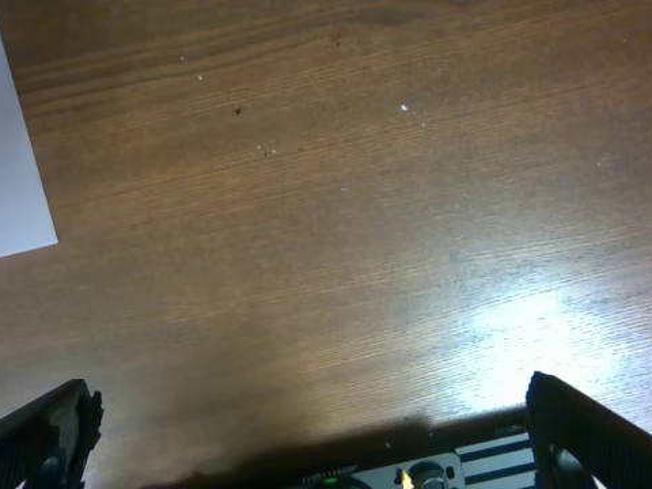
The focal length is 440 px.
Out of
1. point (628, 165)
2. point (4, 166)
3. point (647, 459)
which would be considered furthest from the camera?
point (628, 165)

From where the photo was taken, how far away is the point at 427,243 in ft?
1.128

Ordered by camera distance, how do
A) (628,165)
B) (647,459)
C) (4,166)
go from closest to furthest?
(647,459), (4,166), (628,165)

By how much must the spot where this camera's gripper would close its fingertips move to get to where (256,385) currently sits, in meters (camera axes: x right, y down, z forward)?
(-0.049, 0.078, 0.256)

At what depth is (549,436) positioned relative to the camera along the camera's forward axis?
3.55 inches

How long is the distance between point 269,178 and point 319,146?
0.146ft

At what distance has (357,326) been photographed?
349 mm

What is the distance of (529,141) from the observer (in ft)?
1.110

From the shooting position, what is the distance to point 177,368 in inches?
13.58

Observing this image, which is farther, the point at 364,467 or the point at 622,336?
the point at 622,336

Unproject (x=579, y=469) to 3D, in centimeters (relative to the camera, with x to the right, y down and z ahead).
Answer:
(4.6, 4.1, 8.3)

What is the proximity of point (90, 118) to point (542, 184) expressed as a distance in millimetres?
343

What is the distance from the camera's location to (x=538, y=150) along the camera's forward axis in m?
0.340

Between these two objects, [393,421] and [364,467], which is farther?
[393,421]

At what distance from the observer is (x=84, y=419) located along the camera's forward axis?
0.292 ft

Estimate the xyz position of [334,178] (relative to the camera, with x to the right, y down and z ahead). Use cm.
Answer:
(0.6, -5.0, 33.3)

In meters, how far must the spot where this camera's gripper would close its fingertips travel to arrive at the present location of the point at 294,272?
0.247

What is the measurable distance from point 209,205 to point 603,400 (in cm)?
35.0

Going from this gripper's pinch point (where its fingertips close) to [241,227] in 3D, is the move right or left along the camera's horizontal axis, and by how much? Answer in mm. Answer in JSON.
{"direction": "left", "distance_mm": 58}

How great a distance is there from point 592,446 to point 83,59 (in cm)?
36.5

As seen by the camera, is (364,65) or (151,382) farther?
(151,382)

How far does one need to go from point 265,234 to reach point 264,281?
0.037 meters

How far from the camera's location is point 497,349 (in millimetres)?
359

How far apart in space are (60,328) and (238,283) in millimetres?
148

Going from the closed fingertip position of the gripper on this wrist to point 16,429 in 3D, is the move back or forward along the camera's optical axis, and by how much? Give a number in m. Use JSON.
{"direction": "back", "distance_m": 0.027}

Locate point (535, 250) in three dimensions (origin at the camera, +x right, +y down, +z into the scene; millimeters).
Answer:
(160, 5, 350)

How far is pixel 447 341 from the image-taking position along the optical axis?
355 millimetres
